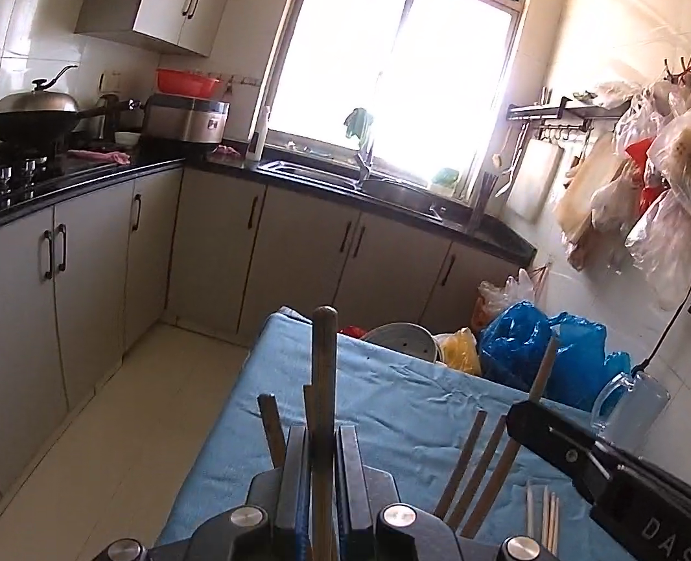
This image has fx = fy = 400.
The range from the camera to the point at (161, 350) is one hundred fifty-two centimetres.
The range from the camera to the point at (395, 12) is one hundred seventy-six centimetres.
The range from the camera to the point at (270, 175) is one hundred forty-seven centimetres.
The range from the camera to the point at (546, 303) is one hundred twenty-eight centimetres.
The range from the camera to the point at (253, 298) is one hundred sixty-six centimetres.
The range from the camera to the point at (87, 411) is one hundred nine centimetres.
Looking through the camera, the point at (221, 251) is about one hundred fifty-nine centimetres away.
